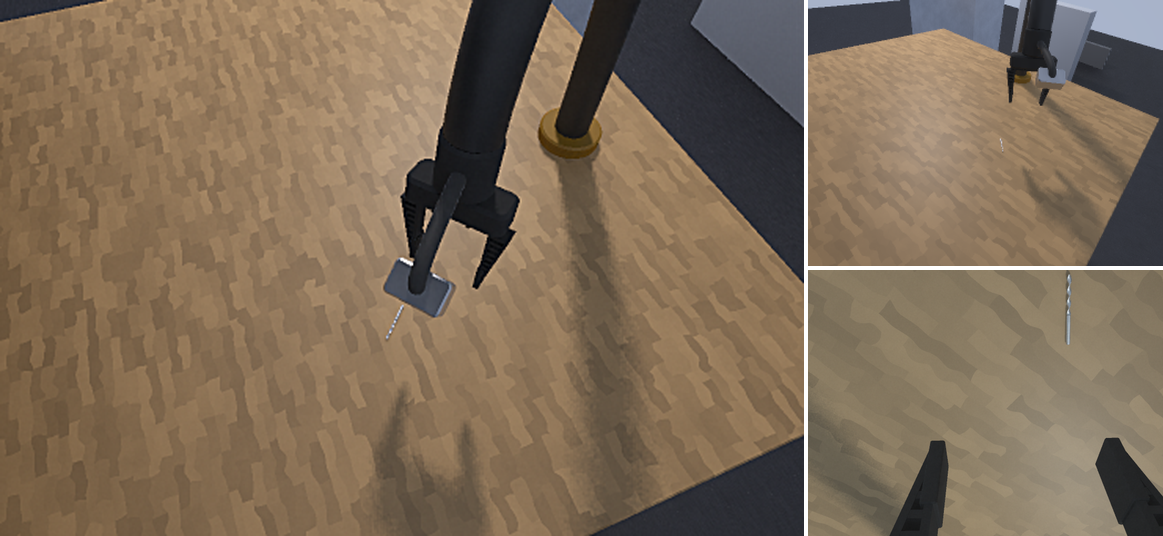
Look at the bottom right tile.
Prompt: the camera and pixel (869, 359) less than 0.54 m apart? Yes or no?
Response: Yes.

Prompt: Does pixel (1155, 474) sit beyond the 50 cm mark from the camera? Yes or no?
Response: No.

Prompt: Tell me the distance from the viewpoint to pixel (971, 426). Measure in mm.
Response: About 249 mm.

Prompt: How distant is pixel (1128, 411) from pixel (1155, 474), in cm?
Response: About 8.5 cm.

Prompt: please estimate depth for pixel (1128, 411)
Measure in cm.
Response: About 24.0 cm.

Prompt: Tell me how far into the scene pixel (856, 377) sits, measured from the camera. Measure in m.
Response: About 0.227 m.

